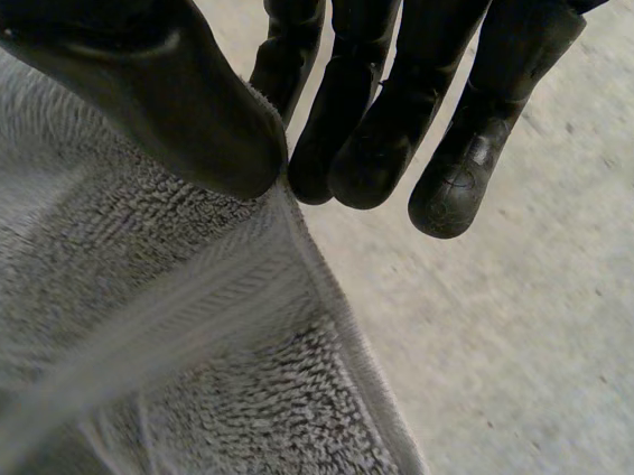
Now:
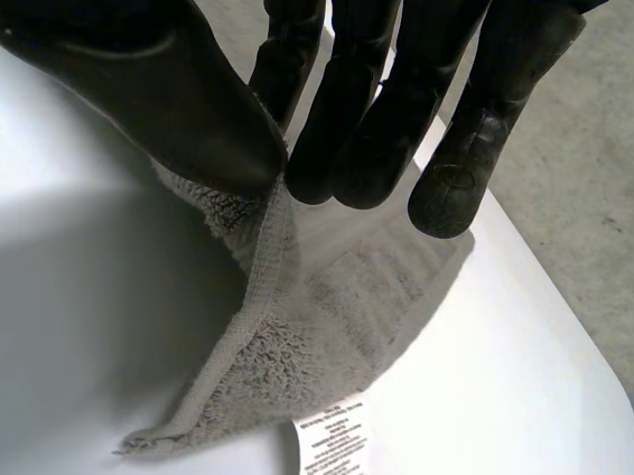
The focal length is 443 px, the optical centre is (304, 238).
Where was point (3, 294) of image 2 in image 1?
out of view
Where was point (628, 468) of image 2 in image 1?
out of view
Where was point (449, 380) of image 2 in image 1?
out of view
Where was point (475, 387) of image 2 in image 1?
out of view
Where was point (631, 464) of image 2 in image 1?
out of view
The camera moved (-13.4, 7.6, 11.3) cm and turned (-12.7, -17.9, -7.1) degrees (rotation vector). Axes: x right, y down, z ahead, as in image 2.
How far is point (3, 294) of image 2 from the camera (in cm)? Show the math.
In image 1: out of view, so can't triangulate
Depth by eye ≈ 13.6 cm
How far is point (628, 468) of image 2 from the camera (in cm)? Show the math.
In image 1: out of view, so can't triangulate
Depth by eye ≈ 46.6 cm
